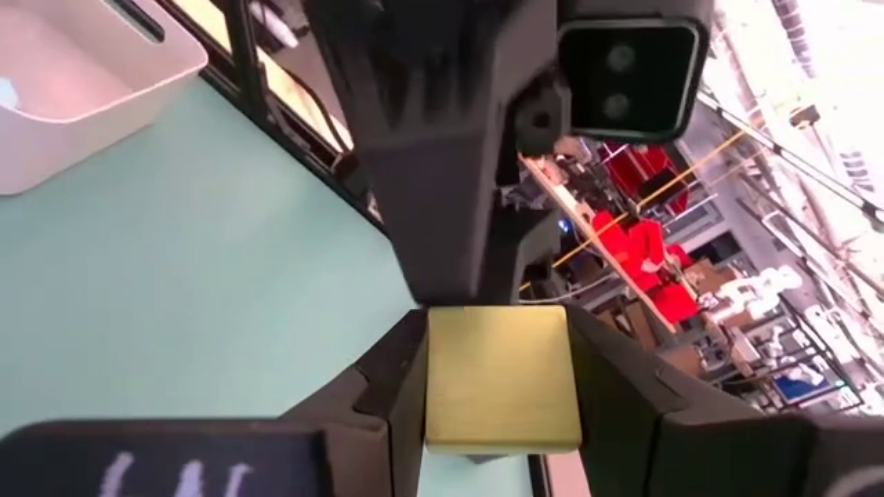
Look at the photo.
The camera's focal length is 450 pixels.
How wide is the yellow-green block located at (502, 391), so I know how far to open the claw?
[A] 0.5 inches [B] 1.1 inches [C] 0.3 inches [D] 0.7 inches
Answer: B
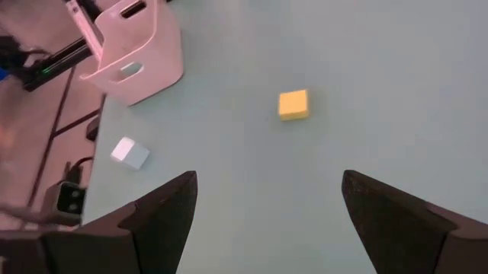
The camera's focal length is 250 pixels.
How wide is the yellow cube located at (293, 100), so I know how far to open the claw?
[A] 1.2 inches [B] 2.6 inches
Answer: A
